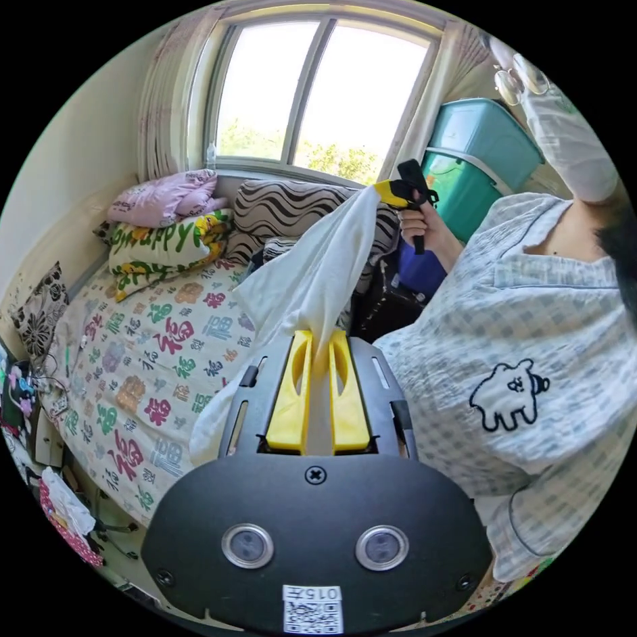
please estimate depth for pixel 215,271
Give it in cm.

103.1 cm

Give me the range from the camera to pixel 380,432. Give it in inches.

2.4 in

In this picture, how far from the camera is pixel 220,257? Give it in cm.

111.4 cm

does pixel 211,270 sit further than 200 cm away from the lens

no

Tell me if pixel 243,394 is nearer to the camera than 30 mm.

no

